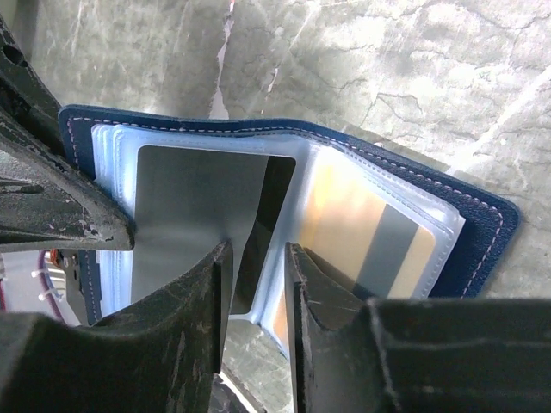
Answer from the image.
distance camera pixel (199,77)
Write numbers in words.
nineteen centimetres
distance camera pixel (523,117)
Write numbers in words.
ten centimetres
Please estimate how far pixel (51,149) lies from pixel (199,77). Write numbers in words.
nine centimetres
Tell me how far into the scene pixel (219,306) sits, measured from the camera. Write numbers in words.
eleven centimetres
